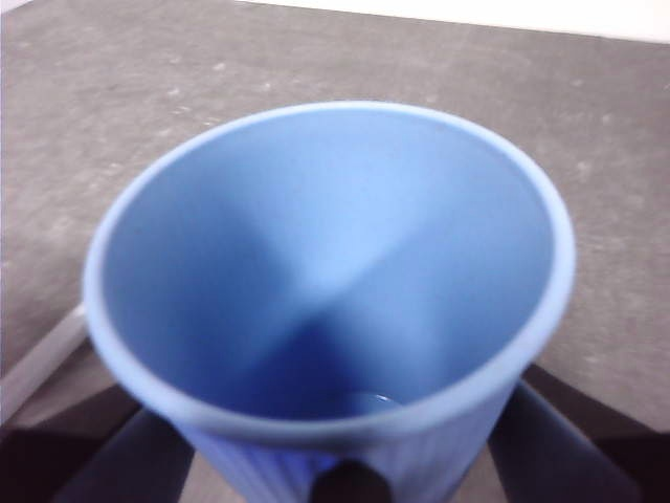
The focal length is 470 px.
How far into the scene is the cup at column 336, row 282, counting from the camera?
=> 13.3cm
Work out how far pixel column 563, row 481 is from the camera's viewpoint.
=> 8.7cm
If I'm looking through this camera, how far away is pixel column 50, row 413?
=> 26.3cm
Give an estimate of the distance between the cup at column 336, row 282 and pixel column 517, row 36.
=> 55.2cm
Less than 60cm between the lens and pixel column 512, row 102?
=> yes
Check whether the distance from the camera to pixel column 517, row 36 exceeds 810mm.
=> no
